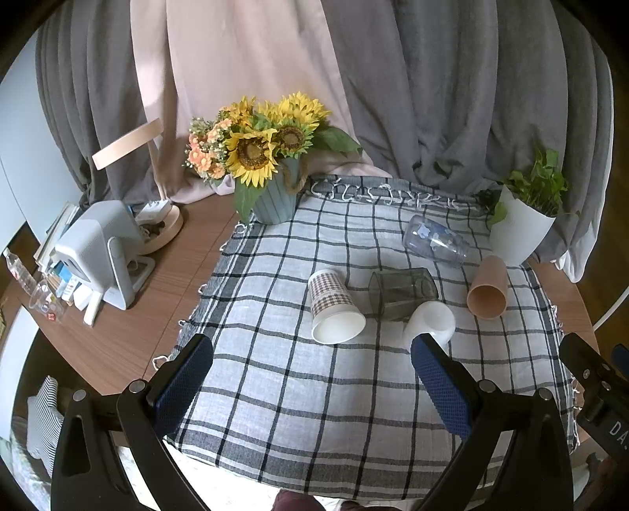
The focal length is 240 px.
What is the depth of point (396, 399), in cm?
27.0
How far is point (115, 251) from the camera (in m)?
0.331
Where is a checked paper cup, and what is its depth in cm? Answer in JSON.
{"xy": [334, 307], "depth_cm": 30.0}
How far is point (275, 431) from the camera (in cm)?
25.1
